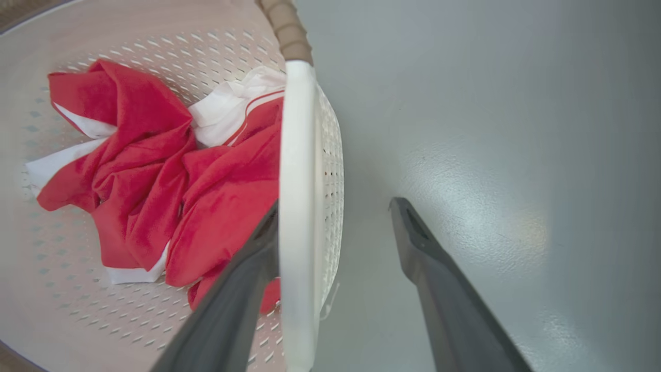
1. Depth to the point at column 103, row 85, please. A rough figure will do.
8 inches
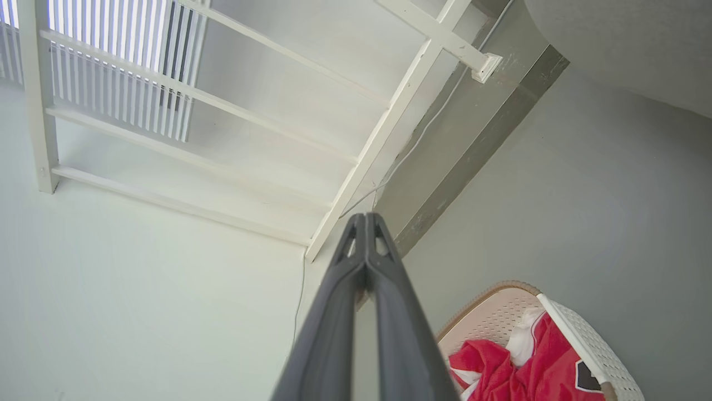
2. Depth to the point at column 316, row 43, please. A rough figure will do.
32 inches
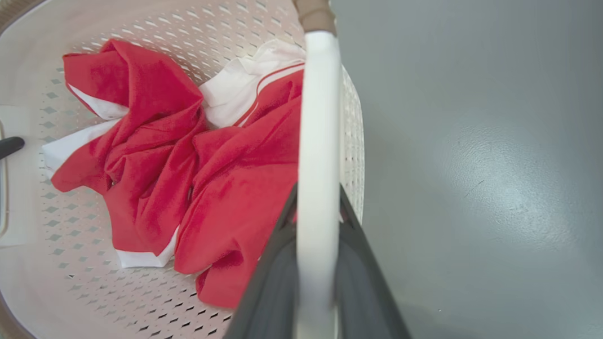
3. Depth to the point at column 60, row 84, please. A rough figure will do.
9 inches
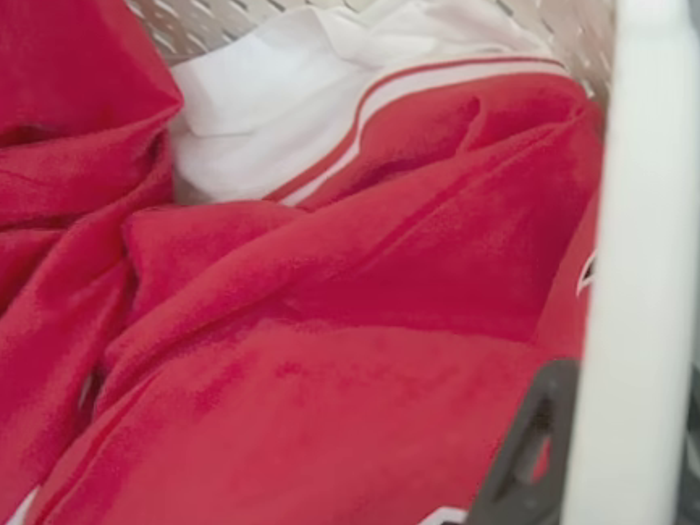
4. Depth to the point at column 395, row 375, please. A rough figure will do.
7 inches
